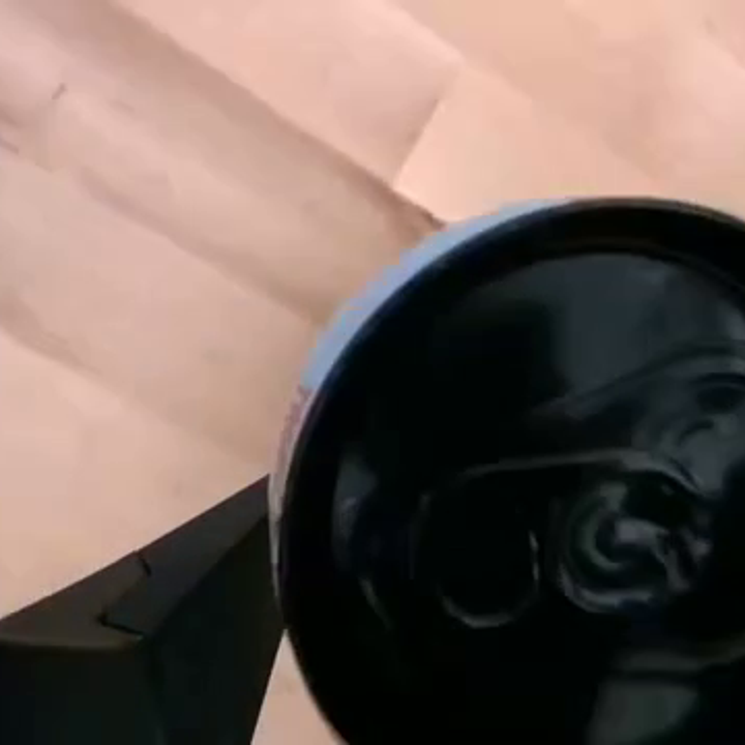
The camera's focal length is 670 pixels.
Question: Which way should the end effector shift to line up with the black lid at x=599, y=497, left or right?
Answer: right

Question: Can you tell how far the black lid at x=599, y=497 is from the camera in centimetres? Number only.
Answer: 8.3

